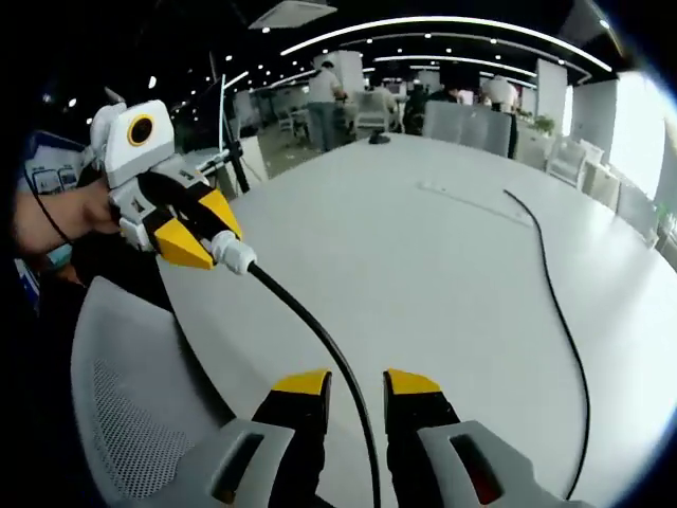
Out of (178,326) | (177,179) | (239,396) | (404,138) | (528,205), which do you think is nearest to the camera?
(177,179)

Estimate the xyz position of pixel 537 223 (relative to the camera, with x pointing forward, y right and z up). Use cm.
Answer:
(37.3, 43.6, 9.2)

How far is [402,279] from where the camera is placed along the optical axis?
0.31 m

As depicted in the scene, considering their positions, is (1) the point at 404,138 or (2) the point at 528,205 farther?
(1) the point at 404,138

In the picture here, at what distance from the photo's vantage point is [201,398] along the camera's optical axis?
195mm

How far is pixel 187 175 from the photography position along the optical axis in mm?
146

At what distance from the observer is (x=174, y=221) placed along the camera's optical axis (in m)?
0.12

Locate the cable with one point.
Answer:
[318,329]

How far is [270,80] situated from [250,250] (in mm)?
6031

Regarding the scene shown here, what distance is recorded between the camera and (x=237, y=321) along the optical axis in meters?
0.28

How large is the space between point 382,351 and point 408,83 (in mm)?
4141

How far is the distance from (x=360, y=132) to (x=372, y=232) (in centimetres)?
292.2

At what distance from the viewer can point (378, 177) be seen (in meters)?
0.58

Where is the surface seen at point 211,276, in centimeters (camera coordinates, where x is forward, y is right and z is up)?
(35.1, -24.9, -2.4)

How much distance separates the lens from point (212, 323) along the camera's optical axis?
276 mm

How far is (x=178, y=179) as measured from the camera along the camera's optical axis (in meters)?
0.14

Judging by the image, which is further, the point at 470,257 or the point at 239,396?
the point at 470,257

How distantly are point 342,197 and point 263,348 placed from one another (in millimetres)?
378
